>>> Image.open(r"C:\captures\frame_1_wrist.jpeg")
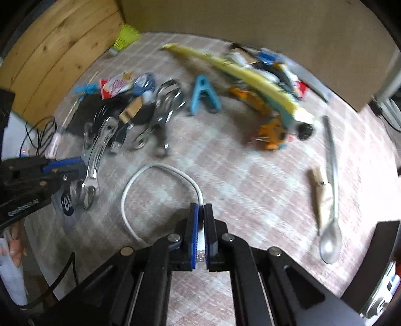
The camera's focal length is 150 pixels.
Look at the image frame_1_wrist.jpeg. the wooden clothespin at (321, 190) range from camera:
0.113 m
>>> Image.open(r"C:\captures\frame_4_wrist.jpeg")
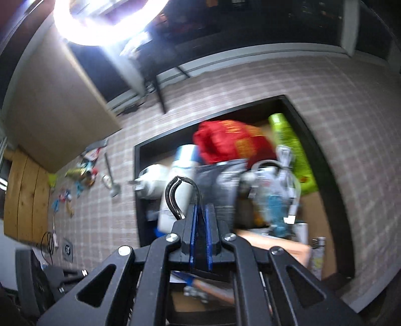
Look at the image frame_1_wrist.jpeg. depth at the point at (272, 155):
0.135 m
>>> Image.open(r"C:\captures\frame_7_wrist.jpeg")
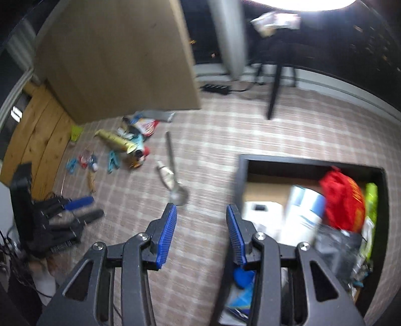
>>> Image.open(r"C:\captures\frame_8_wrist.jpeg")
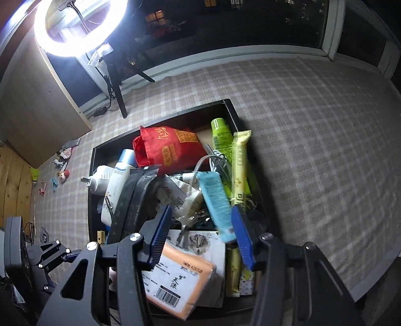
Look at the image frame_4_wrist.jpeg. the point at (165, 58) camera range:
0.379 m
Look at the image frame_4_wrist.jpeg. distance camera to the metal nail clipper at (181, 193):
0.211 m
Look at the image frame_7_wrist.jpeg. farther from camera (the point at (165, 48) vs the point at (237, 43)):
the point at (237, 43)
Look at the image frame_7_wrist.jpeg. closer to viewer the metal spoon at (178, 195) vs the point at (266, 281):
the point at (266, 281)
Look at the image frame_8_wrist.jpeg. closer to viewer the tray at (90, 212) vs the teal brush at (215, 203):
the teal brush
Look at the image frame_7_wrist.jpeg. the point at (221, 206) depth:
0.237 m
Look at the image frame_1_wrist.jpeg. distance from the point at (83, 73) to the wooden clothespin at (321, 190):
0.514 m
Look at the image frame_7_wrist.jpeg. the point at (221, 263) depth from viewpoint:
0.201 m
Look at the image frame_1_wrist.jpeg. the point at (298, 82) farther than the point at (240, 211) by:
0.023 m
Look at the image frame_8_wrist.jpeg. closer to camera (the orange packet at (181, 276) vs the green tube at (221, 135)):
the orange packet
